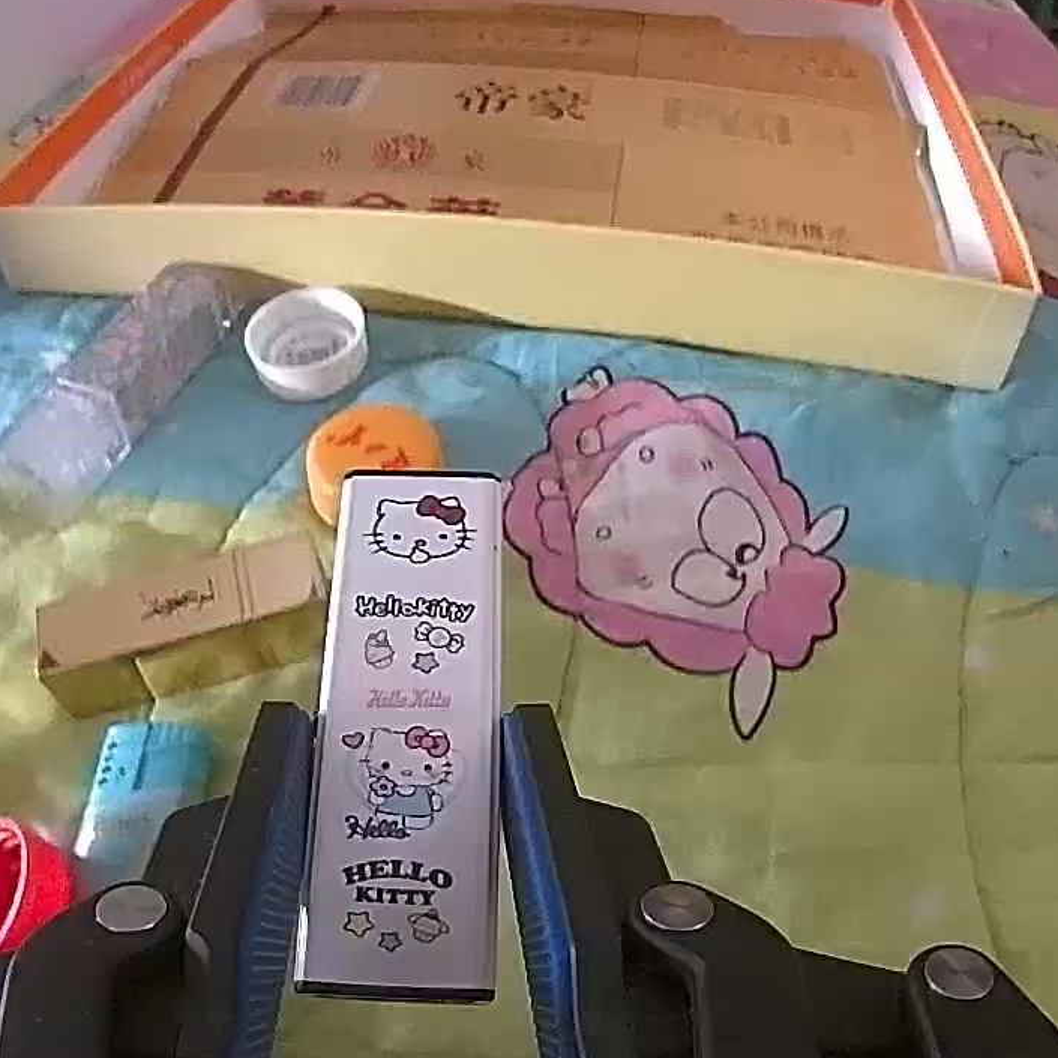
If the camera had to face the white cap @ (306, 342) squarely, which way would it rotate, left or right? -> Left
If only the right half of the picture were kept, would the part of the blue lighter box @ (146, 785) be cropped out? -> Yes
